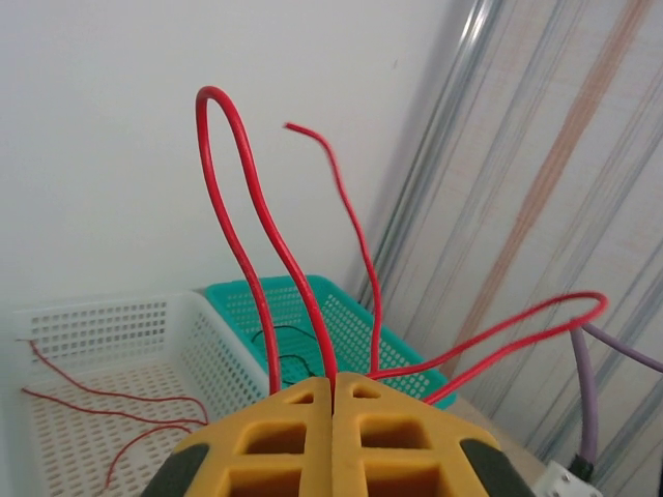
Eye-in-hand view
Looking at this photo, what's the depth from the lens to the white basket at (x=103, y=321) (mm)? Estimated at 540 mm.
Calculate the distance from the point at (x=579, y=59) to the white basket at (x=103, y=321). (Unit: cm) ~84.8 cm
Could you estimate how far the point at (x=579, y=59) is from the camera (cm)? Looks like 67.2 cm.
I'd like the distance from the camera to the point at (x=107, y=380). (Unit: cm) Somewhere near 53.8 cm.
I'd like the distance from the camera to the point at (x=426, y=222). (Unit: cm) Roughly 88.9 cm.
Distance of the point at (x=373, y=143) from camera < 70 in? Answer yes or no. Yes
